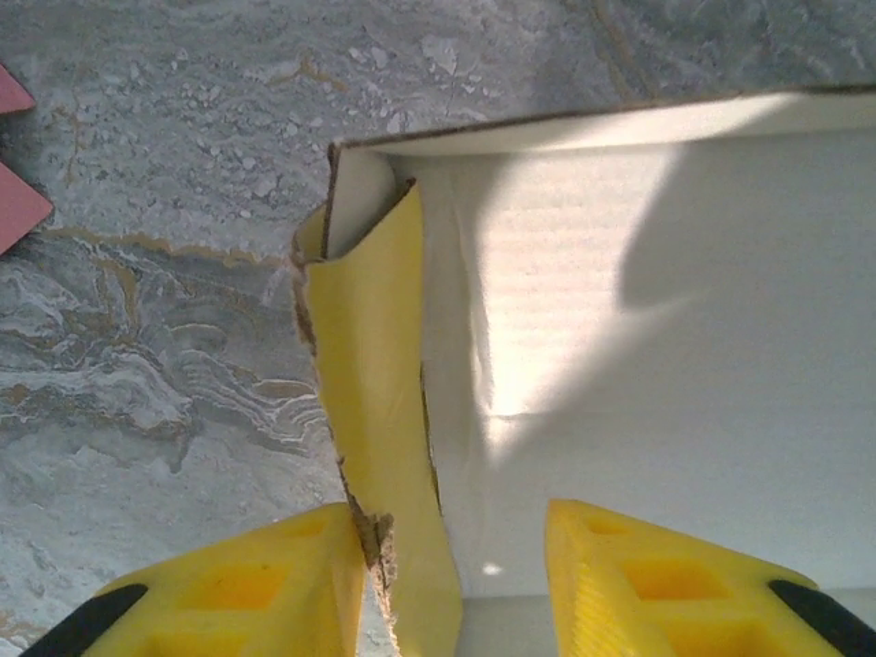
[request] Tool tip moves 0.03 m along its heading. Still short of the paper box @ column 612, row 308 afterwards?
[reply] Yep
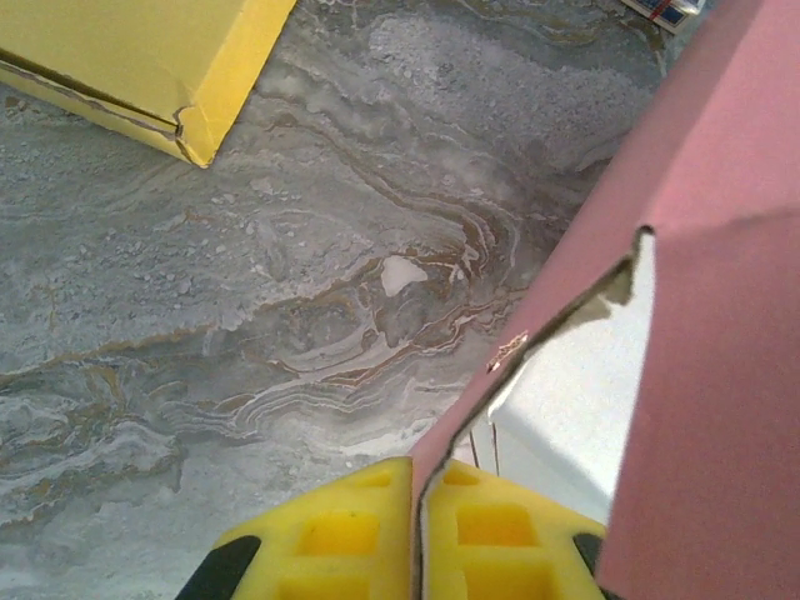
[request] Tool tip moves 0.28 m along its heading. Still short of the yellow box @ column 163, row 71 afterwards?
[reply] Nope
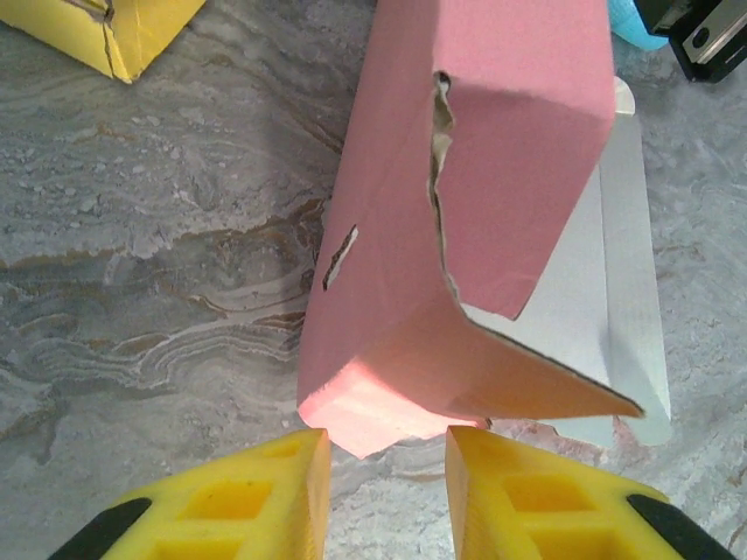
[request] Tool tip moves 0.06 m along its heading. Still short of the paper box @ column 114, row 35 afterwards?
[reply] Yep
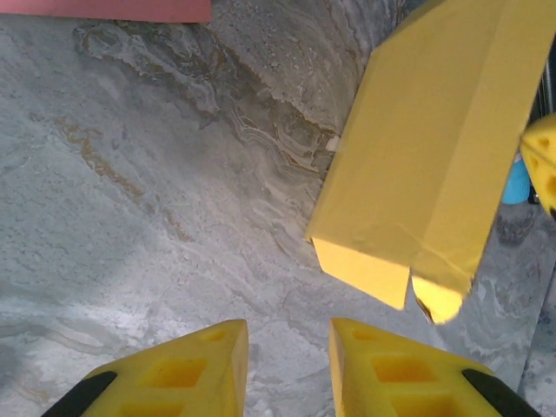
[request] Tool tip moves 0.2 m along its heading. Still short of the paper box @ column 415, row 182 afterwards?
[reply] Nope
